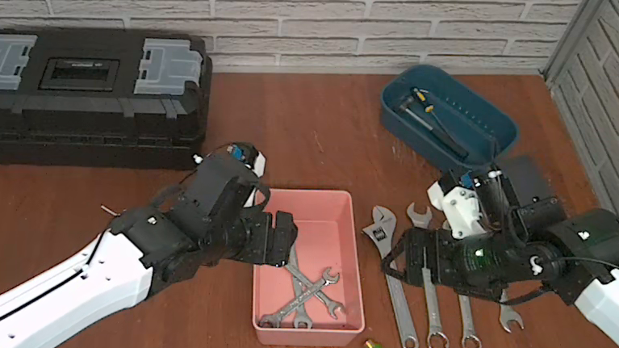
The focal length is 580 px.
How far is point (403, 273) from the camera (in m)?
0.680
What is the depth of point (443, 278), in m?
0.656
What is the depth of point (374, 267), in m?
0.953
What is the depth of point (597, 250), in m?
0.514
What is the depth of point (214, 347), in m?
0.876
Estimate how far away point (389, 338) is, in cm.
87.9
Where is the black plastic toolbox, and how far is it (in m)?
(148, 98), 0.930 m
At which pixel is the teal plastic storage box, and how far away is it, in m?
(465, 136), 1.142 m
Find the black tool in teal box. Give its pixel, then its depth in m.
(416, 102), 1.170 m
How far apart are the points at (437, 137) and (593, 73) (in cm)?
33.7
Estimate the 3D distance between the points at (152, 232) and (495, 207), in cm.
35.5
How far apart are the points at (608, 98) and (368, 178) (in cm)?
47.8
